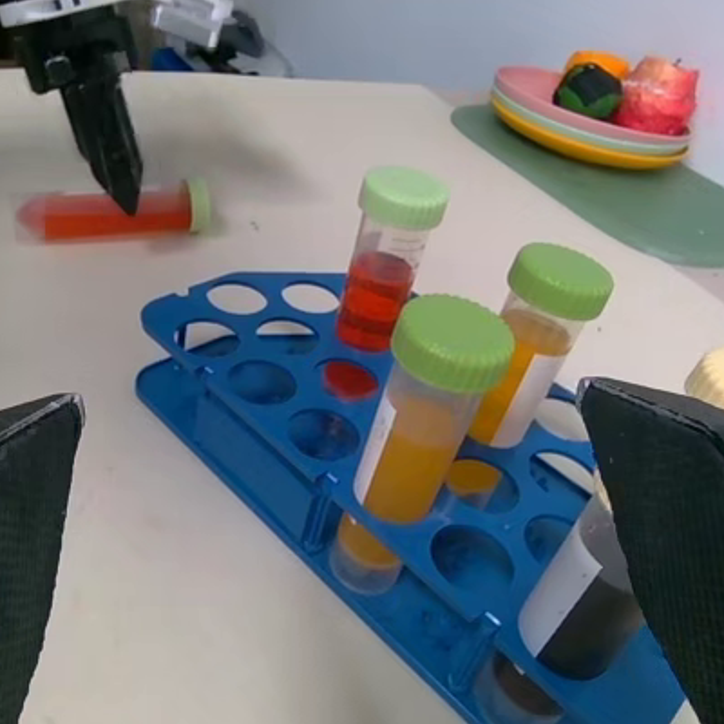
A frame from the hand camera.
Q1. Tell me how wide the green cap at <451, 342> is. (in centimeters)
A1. Roughly 3.1cm.

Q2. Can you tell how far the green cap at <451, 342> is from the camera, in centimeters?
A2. 19.3cm.

